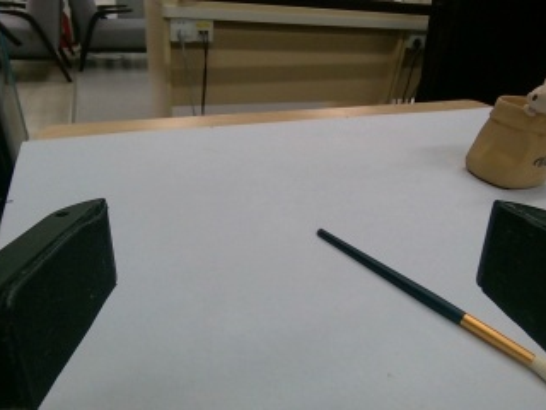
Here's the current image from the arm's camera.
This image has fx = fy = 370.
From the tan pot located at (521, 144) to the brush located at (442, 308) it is 22.6 centimetres.
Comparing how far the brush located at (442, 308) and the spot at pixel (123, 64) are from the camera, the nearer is the brush located at (442, 308).
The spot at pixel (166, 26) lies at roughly 146.1 centimetres from the camera.
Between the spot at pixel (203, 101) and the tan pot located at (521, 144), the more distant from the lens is the spot at pixel (203, 101).
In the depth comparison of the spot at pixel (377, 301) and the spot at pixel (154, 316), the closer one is the spot at pixel (154, 316).
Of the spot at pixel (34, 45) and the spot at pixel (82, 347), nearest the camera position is the spot at pixel (82, 347).
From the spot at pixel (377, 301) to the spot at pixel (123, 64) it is 390.1 centimetres.
